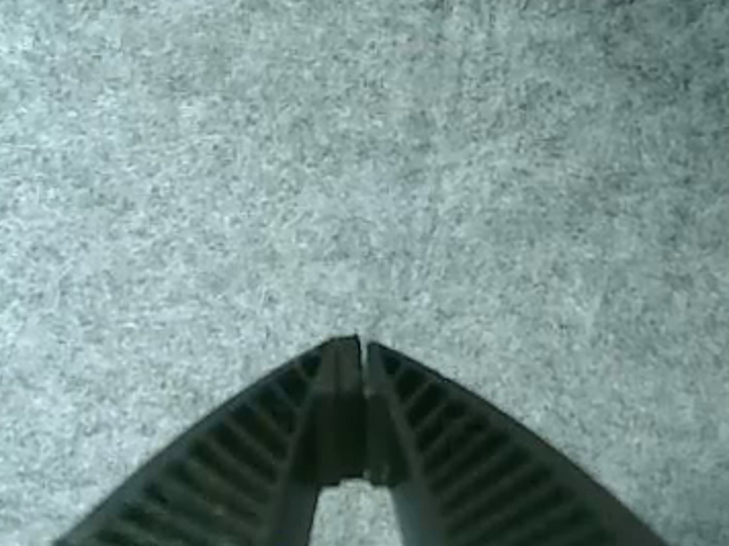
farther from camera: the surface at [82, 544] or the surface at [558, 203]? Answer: The more distant is the surface at [558, 203].
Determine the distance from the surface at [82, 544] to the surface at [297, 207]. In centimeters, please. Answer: The distance is about 15.6 cm.
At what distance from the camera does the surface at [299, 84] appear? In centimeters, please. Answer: 23.4 cm.
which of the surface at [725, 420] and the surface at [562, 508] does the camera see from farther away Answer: It would be the surface at [725, 420].
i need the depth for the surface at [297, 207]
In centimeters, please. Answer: Estimated at 24.1 cm.
